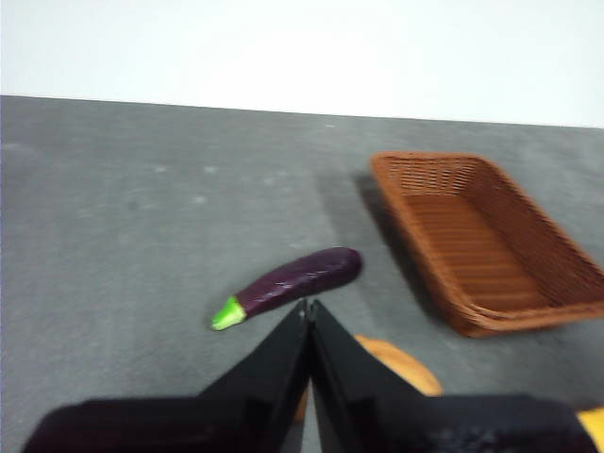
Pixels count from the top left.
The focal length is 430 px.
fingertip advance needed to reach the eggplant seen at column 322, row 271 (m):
0.27
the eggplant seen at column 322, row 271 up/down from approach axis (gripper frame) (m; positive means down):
0.12
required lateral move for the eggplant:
right
